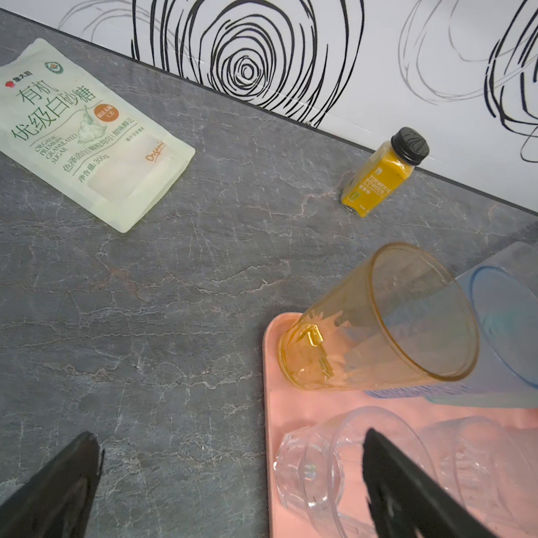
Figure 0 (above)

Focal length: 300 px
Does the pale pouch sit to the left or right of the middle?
left

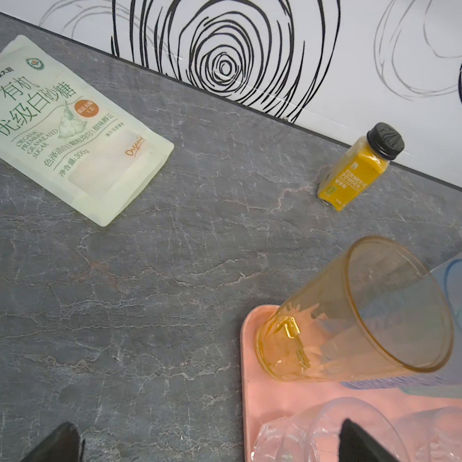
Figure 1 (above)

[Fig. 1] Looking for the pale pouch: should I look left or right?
left

